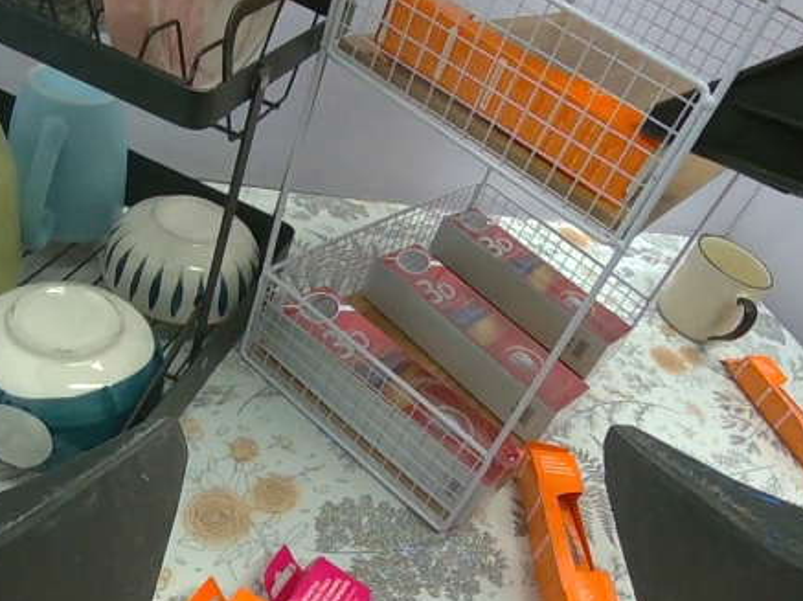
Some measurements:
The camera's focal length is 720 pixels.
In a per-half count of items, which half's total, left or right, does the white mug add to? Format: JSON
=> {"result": "right"}
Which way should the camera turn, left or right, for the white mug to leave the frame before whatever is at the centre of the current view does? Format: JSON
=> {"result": "left"}
